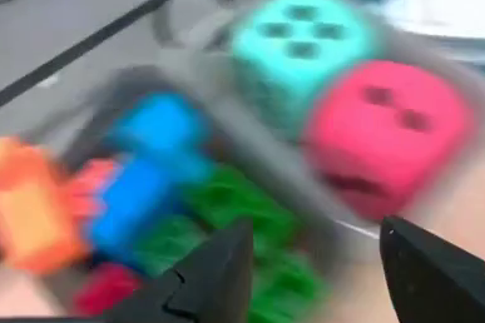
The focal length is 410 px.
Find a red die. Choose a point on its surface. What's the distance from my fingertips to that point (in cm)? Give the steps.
Where the fingertips would meet: pixel (314, 228), depth ≈ 11.0 cm
Red die: pixel (389, 128), depth ≈ 24.0 cm
Forward = object depth - fingertip depth = 24.0 - 11.0 = 13.0 cm
Right of the fingertips ≈ 5.6 cm
Down from the fingertips ≈ -3.7 cm
Total distance = √(forward² + right² + down²) = √(13.0² + 5.6² + (-3.7)²) = 14.6 cm
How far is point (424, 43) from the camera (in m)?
0.274
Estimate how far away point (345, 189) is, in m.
0.276
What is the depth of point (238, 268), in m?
0.083
